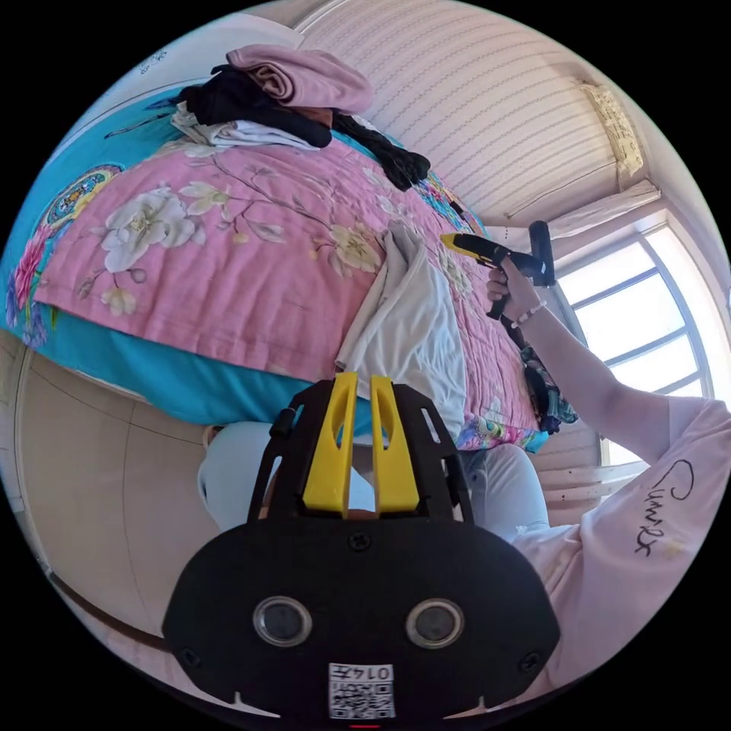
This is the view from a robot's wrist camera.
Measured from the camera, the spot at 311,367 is 21.9 cm away.
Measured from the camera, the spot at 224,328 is 17.1 cm away.
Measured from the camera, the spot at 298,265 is 22.9 cm away.
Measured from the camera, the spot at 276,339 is 20.0 cm away.
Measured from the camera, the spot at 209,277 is 16.2 cm away.
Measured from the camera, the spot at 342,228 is 29.1 cm away.
